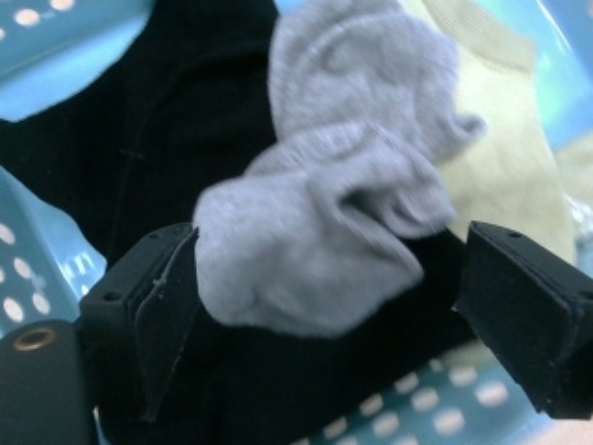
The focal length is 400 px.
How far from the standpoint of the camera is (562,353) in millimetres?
69

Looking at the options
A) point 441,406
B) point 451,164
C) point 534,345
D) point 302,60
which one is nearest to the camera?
point 534,345

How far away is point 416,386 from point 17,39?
207 mm

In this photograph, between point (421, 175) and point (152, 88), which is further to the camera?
point (152, 88)

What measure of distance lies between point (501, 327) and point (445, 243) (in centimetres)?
7.6

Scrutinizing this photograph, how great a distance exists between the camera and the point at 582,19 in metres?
0.19

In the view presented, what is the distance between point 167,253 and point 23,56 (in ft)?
0.49

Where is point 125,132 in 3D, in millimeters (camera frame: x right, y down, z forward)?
(-70, -37, 163)

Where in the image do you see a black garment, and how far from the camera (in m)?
(167, 139), 0.162 m

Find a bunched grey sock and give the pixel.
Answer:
(334, 230)

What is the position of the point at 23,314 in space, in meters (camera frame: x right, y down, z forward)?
(-0.094, 0.032, 0.137)

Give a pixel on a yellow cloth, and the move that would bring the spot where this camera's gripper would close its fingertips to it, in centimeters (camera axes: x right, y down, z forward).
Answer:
(499,167), offset (8.3, -3.2, 6.7)

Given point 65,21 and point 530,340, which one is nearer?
point 530,340

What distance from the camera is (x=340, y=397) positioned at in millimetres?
147

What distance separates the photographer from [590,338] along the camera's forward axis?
67 millimetres

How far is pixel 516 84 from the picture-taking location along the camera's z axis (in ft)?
0.64

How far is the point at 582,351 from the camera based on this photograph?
0.07m

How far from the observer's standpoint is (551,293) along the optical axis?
71mm

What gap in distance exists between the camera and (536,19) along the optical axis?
0.20 metres

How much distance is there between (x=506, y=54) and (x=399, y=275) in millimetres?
129
